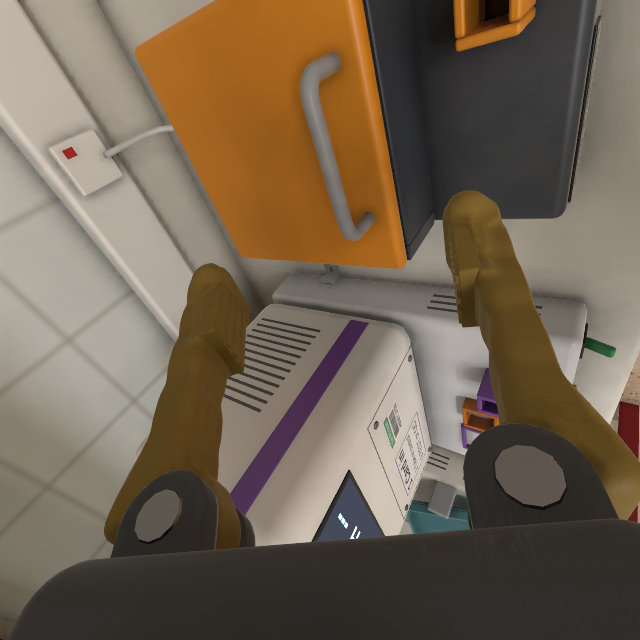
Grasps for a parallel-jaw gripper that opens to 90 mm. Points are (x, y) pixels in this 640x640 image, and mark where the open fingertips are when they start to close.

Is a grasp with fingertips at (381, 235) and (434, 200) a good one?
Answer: No

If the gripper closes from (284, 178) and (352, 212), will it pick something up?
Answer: No

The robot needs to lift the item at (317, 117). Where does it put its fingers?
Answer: [[321, 176], [378, 101]]

